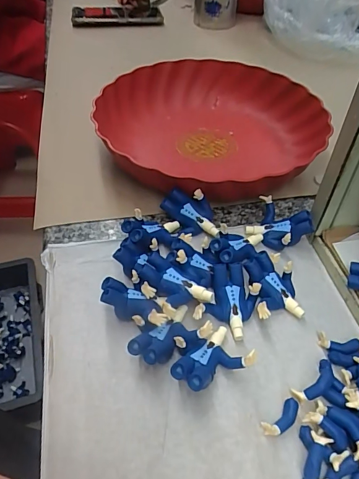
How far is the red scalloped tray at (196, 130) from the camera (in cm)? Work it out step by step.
Endpoints: (92, 108), (326, 148)
True span ≈ 26.1 cm
Span in pixels = √((326 - 92)² + (148 - 108)²) = 237 px
Focal length ≈ 380 px
Depth = focal length × true span / span in pixels = 380 × 26.1 / 237 = 41.8 cm
